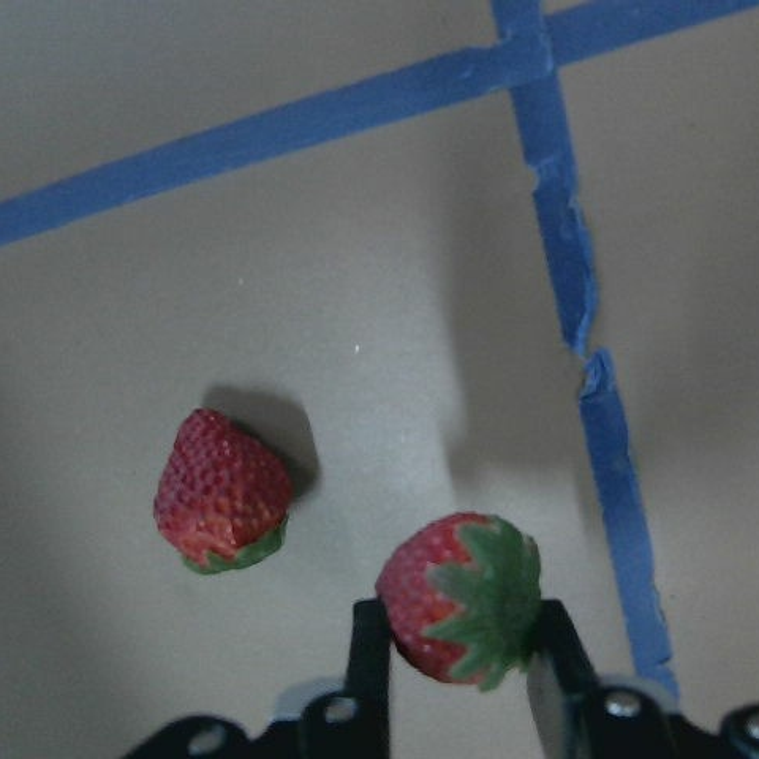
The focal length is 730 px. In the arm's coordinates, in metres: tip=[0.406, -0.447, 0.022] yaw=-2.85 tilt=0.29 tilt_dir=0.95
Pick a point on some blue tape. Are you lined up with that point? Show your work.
Blue tape: at (603, 418)
Spot straight below the gripper: (459, 646)
Offset right in the image ≈ 0.029 m
Offset up in the image ≈ 0.045 m
Image right, in the arm's axes = (cos(yaw), sin(yaw)) = (cos(-2.85), sin(-2.85)) = (-0.958, -0.287)
Image up, in the arm's axes = (-sin(yaw), cos(yaw)) = (0.287, -0.958)
Move = offset right * image right + offset up * image up = 0.029 * (-0.958, -0.287) + 0.045 * (0.287, -0.958) = (-0.015, -0.051) m
Target = tip + move = (0.406, -0.447) + (-0.015, -0.051) = (0.391, -0.498) m
Length of the move = sqrt((-0.015)^2 + (-0.051)^2) = 0.053 m
Lined up (within 0.02 m)? 0.053 >= 0.02, so no
